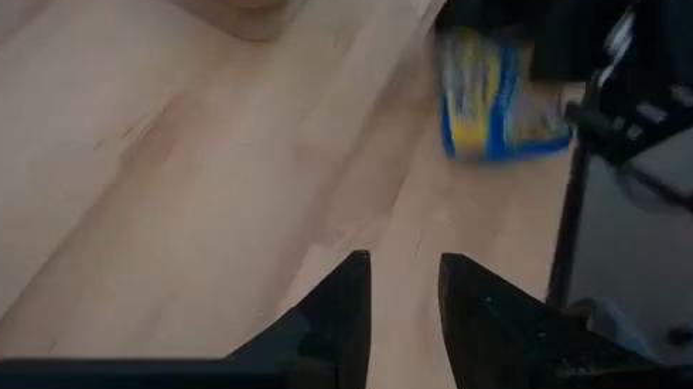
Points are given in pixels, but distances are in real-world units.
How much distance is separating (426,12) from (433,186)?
189mm

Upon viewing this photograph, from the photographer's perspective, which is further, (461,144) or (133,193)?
(461,144)

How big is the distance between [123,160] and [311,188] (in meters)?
0.128

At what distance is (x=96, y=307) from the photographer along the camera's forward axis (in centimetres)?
27.5

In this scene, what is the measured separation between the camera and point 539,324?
0.221 ft

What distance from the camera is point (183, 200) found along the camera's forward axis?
1.026 ft

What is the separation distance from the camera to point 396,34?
16.83 inches

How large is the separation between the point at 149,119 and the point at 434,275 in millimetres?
236

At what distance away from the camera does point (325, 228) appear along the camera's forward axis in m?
0.336

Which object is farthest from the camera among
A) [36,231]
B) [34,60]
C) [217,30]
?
[217,30]

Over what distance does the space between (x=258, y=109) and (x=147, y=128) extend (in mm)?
79

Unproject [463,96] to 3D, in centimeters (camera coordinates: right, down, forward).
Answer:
(9.6, -8.0, 37.3)

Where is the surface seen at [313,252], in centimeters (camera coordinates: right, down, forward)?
(-2.3, 4.1, 32.7)

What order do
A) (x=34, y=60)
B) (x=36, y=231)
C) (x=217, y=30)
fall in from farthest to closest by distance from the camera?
(x=217, y=30)
(x=34, y=60)
(x=36, y=231)

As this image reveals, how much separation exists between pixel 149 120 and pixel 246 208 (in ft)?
0.301

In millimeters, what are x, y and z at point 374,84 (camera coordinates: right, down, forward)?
(24, -96, 398)

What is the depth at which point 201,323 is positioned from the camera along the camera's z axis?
289 mm

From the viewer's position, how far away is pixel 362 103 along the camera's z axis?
0.386 m

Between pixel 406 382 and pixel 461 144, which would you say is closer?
pixel 406 382

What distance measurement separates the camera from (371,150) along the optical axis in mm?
372

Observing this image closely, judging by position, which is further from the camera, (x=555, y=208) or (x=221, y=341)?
(x=555, y=208)

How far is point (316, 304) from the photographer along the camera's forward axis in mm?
75

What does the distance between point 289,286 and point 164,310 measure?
7.8 cm
